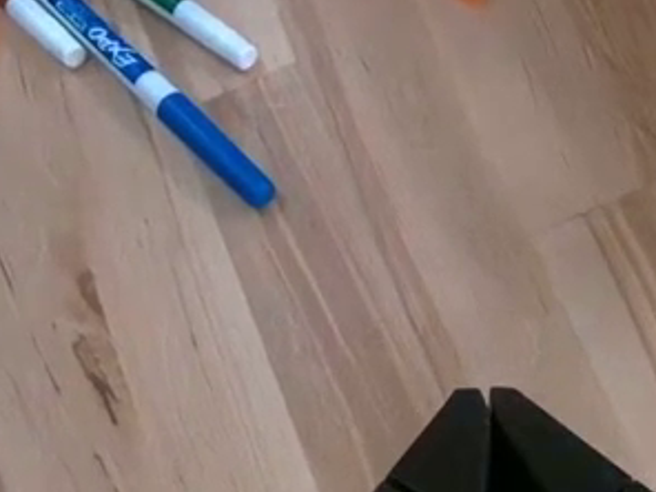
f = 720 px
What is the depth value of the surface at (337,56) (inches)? 9.5in
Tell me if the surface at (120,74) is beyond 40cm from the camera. No
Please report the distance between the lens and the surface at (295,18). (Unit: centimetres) 24.9cm
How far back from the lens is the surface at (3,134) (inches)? 10.3in
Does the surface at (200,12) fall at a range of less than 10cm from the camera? No
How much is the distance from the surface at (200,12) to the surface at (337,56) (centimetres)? 4.7cm
